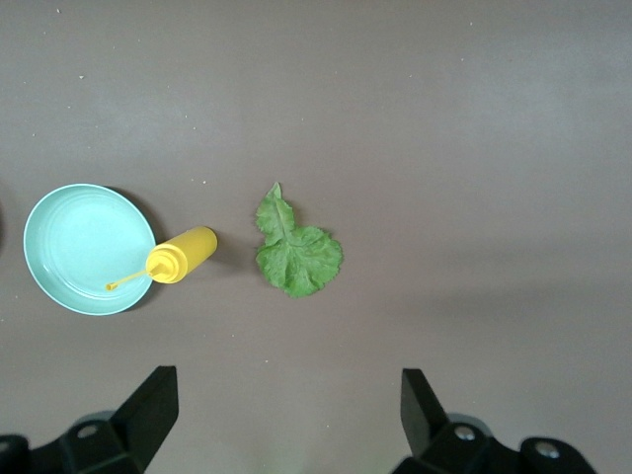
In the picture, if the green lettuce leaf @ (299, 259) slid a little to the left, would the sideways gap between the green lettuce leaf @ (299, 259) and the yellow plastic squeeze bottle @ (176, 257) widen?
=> no
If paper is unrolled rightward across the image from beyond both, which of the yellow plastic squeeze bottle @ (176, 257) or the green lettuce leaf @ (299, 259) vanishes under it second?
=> the green lettuce leaf
